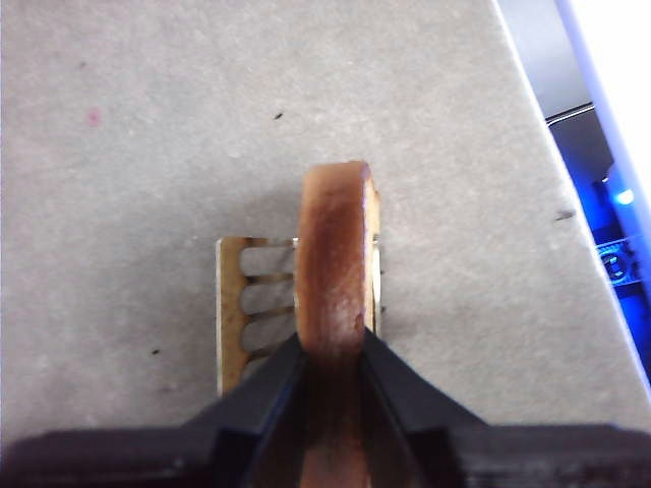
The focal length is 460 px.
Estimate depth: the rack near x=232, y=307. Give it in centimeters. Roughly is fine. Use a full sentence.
Measured from the camera, the rack near x=232, y=307 is 22 centimeters away.

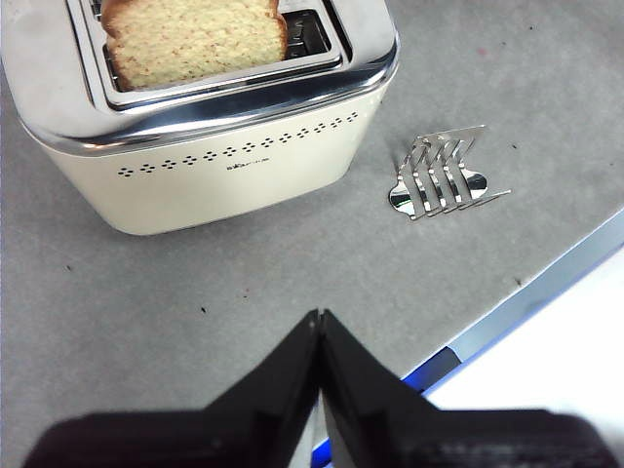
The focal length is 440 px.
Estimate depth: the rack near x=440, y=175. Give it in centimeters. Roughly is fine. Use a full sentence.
Measured from the camera, the rack near x=440, y=175 is 49 centimeters away.

